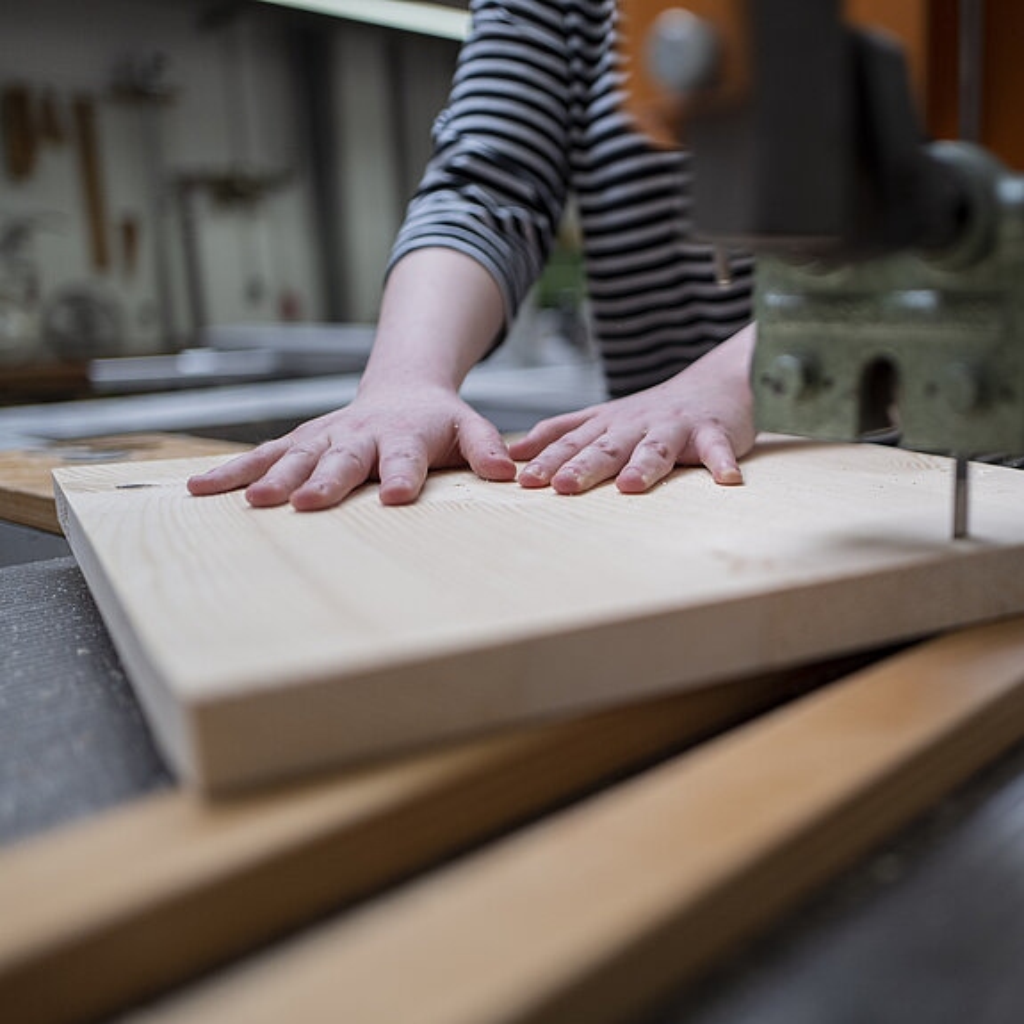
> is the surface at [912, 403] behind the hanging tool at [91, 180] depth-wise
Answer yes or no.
No.
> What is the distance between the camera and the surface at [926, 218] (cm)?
Somewhere near 83.3 centimeters.
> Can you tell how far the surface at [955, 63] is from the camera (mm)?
Roughly 863 millimeters from the viewpoint.
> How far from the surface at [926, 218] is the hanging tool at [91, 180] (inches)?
It's about 92.4 inches.
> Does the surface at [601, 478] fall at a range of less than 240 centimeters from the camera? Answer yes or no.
Yes.
